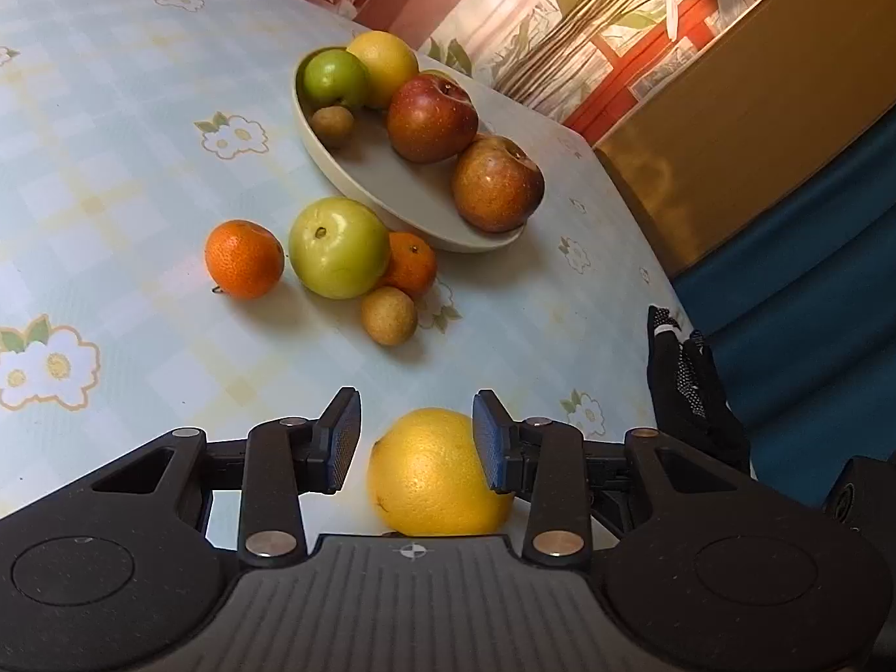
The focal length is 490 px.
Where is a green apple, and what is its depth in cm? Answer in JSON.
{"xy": [338, 242], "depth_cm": 21.1}
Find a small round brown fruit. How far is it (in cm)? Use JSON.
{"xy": [389, 312], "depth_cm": 22.7}
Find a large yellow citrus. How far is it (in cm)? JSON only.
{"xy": [425, 483], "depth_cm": 15.9}
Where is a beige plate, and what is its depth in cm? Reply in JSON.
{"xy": [411, 197], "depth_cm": 31.8}
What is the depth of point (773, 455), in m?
0.502
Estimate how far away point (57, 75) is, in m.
0.201
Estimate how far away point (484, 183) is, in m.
0.309
